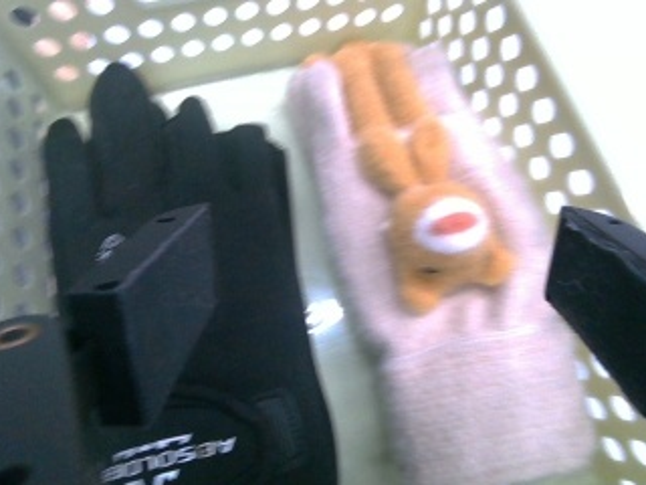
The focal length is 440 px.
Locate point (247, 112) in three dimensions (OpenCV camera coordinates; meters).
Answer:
(-0.038, -0.067, 0.229)

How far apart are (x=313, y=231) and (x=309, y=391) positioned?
7.3 cm

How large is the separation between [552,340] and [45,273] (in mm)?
198

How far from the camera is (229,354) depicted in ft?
0.515

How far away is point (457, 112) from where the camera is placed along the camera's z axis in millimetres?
181

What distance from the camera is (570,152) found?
0.492 feet

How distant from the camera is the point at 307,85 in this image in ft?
0.671

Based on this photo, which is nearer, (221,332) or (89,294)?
(89,294)

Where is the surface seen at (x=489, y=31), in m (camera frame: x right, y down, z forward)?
(0.070, -0.089, 0.179)

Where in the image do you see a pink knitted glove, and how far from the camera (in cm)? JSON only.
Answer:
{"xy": [491, 395], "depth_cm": 14.5}

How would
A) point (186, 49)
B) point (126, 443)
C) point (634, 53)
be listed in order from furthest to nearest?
point (634, 53), point (186, 49), point (126, 443)

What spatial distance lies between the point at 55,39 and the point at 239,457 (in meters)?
0.195

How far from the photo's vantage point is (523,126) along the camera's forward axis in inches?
6.67

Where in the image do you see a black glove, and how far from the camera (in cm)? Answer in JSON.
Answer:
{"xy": [239, 190], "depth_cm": 18.5}

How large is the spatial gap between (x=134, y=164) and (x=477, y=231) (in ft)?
0.474

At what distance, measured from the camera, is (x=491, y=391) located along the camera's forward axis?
0.146 metres

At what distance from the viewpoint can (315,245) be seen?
0.658 ft

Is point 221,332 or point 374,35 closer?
point 221,332

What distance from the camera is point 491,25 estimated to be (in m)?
0.178

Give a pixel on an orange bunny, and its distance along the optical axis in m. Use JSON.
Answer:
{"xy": [439, 221], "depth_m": 0.144}
